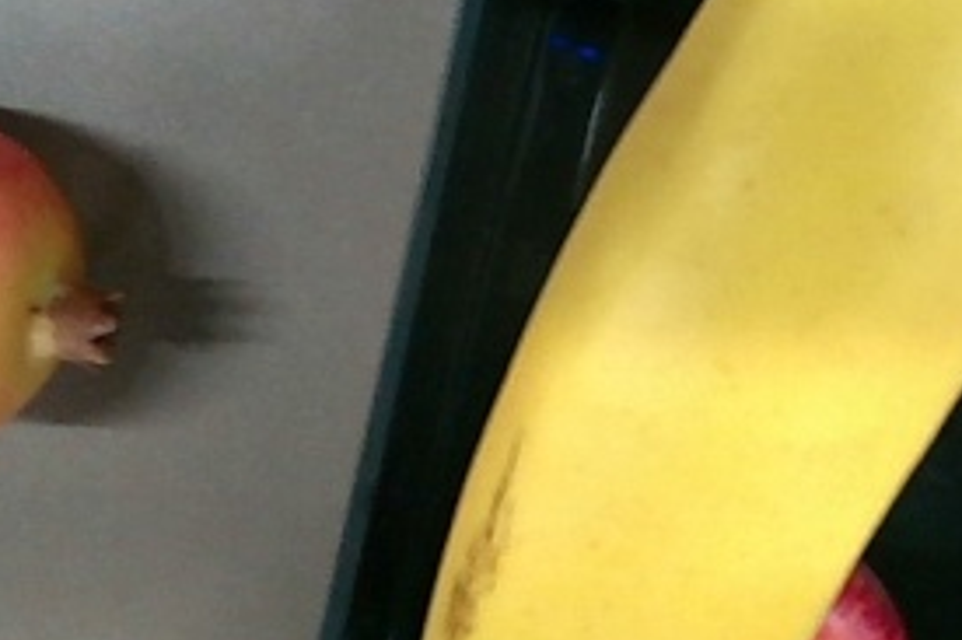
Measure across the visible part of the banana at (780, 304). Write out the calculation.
Actual span ~ 3.6 cm
Edge pixels: (584, 210), (959, 390)
Apparent span = sqrt((959 - 584)**2 + (390 - 210)**2) = 416 px
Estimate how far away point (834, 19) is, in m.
0.104
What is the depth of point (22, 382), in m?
0.285
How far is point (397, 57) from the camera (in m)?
0.321
